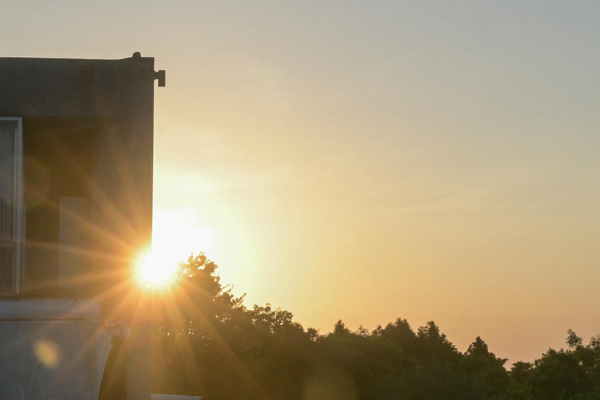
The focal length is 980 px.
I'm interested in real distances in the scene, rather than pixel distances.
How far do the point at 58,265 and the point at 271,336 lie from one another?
204 ft

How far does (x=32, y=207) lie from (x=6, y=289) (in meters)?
1.46

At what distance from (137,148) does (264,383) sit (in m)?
53.0

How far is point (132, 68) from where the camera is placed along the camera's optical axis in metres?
17.4

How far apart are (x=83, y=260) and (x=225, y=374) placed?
56.9 m

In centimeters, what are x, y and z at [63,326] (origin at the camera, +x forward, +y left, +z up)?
(1610, 383, -204)

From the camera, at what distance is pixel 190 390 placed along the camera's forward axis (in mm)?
71637

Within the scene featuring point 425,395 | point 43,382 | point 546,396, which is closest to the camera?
point 43,382

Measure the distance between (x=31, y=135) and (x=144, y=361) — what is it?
14.4 ft

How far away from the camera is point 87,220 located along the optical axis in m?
17.3

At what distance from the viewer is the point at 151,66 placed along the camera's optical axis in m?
17.5

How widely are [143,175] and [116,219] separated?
890 millimetres

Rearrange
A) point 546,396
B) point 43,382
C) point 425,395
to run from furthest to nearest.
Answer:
point 546,396 → point 425,395 → point 43,382

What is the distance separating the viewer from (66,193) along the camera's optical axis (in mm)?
17297

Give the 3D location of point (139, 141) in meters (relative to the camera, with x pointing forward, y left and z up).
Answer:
(17.36, 2.84, 1.04)

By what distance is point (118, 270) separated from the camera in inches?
672

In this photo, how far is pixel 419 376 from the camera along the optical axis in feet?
204

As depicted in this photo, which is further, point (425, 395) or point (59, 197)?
point (425, 395)

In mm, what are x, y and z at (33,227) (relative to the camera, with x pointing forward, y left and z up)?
(16921, 4553, -467)

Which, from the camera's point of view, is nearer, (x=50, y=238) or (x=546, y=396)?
(x=50, y=238)

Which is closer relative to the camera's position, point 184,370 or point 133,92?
point 133,92

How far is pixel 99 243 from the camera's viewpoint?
17137mm

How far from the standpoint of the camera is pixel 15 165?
666 inches
